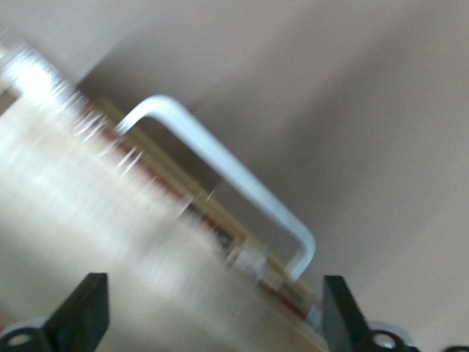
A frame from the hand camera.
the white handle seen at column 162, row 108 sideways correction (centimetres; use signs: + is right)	-6
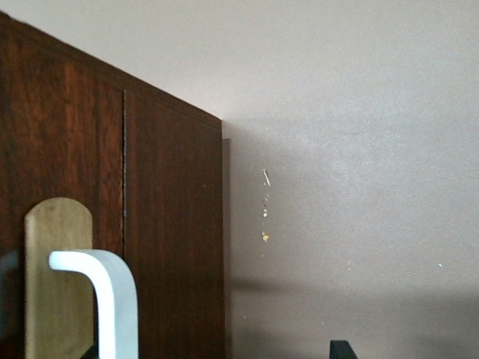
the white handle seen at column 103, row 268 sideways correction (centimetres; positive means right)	-4
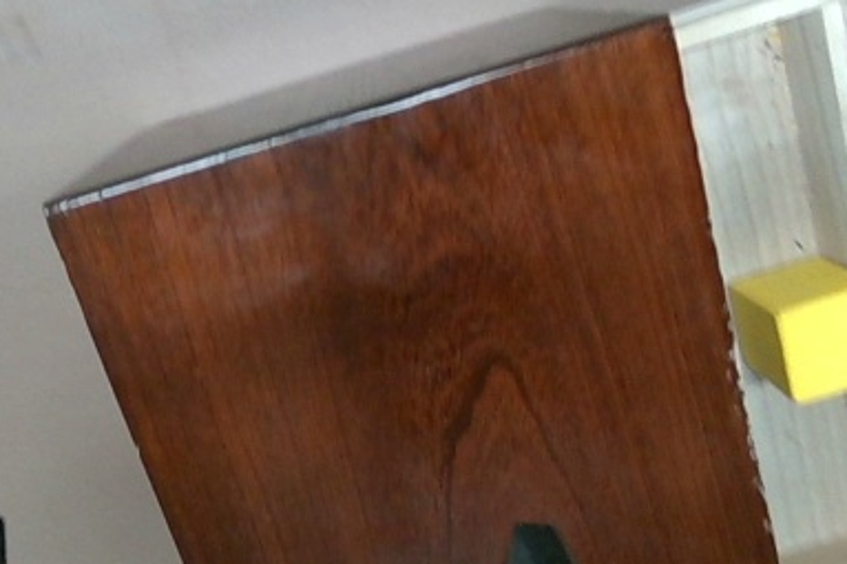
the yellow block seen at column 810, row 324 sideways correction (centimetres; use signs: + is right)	+24
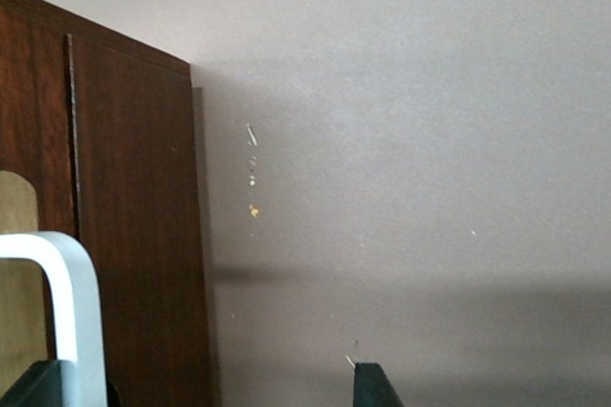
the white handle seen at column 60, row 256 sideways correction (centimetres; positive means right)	-4
